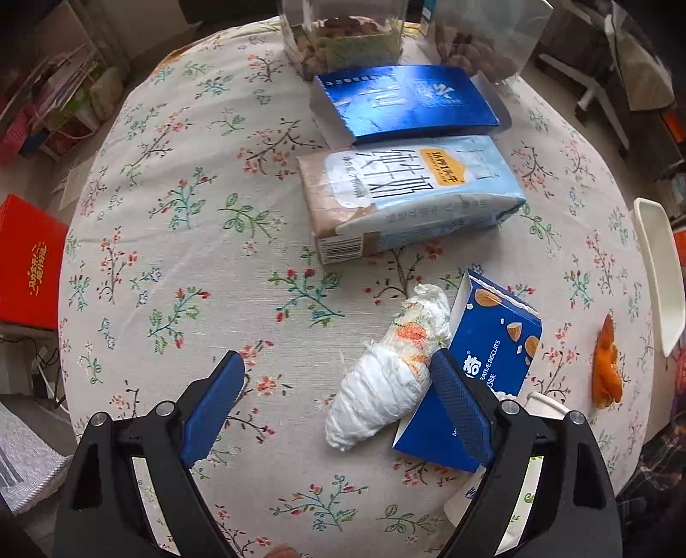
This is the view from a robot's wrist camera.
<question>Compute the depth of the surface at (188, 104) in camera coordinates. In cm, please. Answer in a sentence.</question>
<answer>The camera sees the surface at (188, 104) at a depth of 17.1 cm.</answer>
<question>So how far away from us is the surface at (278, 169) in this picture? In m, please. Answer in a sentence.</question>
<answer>In camera coordinates, the surface at (278, 169) has a depth of 0.155 m.</answer>
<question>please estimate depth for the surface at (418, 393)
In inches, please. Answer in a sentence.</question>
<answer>The depth of the surface at (418, 393) is 4.3 in.</answer>
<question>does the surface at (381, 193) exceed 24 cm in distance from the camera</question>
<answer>nope</answer>
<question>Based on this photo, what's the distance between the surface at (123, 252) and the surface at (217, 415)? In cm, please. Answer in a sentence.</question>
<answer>The distance of the surface at (123, 252) from the surface at (217, 415) is about 15.1 cm.</answer>
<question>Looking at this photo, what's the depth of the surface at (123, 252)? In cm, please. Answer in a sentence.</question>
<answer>In this image, the depth of the surface at (123, 252) is roughly 14.7 cm.</answer>
